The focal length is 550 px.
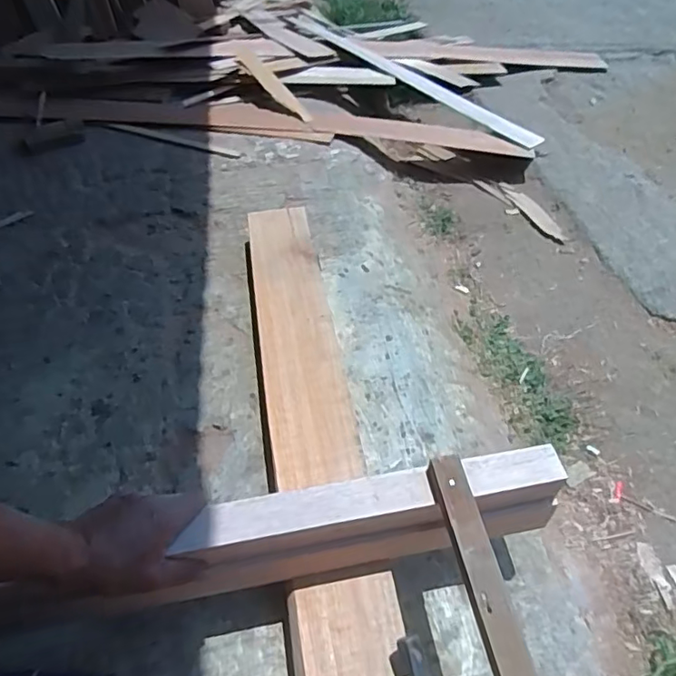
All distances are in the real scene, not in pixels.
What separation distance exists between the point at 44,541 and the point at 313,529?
0.236m

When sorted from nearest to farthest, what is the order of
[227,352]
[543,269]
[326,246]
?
[227,352]
[326,246]
[543,269]

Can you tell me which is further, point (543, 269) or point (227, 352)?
point (543, 269)

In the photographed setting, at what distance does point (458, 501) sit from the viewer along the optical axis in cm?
54.7

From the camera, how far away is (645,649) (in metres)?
0.712

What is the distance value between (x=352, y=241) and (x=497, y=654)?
793 millimetres

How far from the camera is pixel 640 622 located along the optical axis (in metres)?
0.736

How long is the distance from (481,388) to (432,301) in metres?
0.210

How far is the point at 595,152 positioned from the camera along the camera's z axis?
1515mm

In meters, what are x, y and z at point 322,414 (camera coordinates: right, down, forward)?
(-0.021, 0.105, 0.769)

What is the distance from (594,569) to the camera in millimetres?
784

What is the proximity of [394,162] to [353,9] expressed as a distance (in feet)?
3.453

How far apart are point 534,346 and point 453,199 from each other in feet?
1.629

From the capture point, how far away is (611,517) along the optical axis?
84.1 cm

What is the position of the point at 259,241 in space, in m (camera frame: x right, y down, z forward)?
(-0.145, -0.181, 1.026)

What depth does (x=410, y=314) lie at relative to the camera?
1.005m

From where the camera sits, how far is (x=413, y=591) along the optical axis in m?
0.676

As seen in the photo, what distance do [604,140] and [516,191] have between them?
0.450 meters

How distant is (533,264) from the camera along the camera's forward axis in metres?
1.221

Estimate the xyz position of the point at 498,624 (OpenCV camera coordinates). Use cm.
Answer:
(13.8, 24.4, 47.6)

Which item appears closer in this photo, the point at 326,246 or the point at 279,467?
the point at 279,467

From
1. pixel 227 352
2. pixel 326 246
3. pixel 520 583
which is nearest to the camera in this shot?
pixel 520 583

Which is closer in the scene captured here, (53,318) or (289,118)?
(53,318)
